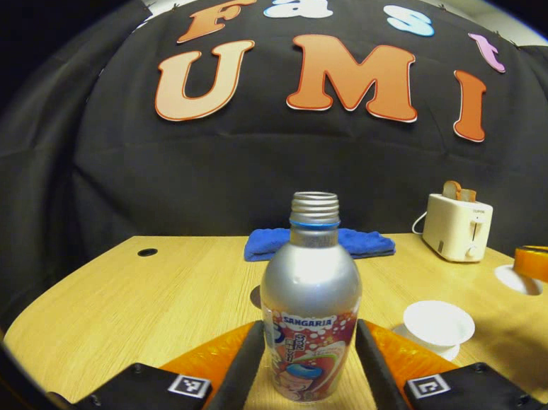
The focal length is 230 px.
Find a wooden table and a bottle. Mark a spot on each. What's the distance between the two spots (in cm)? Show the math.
Wooden table: pixel (163, 291), depth: about 30.1 cm
Bottle: pixel (311, 295), depth: about 10.8 cm
Gap across the image: about 23.9 cm
Depth gap = 30.1 - 10.8 = 19.3 cm
Straight-line distance = sqrt(gap across the image^2 + depth gap^2) = sqrt(23.9^2 + 19.3^2) = 30.7 cm
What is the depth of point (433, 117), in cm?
52.7
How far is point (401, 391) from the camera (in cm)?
6.6
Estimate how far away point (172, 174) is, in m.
0.500
